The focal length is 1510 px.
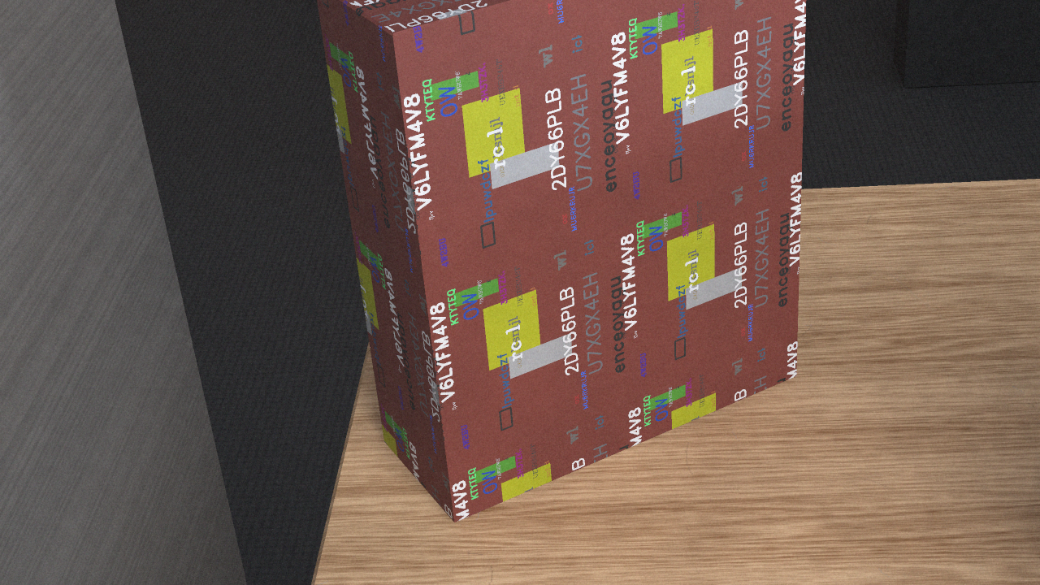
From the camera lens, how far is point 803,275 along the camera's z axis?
2.433 ft

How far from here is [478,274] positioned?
55.3 centimetres

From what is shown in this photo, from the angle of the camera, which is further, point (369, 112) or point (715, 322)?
point (715, 322)

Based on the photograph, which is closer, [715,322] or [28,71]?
[715,322]

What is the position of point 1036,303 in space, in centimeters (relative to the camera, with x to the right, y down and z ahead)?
(24.1, 0.5, 70.5)

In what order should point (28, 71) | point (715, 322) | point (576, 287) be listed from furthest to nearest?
point (28, 71)
point (715, 322)
point (576, 287)

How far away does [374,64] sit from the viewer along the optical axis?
516mm

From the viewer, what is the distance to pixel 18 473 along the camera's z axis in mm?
646

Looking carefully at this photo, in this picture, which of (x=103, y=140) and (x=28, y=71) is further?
(x=103, y=140)

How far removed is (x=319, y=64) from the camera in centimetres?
279.6

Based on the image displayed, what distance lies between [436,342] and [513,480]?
3.20 inches

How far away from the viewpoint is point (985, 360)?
2.196 ft

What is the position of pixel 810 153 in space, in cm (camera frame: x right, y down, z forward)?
(45.1, -21.5, 234.3)

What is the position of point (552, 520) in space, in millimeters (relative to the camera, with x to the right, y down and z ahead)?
(13, 90, 599)

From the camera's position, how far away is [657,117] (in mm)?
565

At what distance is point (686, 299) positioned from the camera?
614mm

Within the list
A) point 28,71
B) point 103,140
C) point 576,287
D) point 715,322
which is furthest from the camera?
point 103,140

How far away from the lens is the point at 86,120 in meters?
0.743

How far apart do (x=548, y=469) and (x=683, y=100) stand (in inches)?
6.29

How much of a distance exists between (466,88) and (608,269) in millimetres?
105

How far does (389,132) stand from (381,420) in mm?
163

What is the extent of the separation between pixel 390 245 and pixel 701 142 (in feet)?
0.414

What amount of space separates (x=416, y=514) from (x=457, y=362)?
3.07 inches
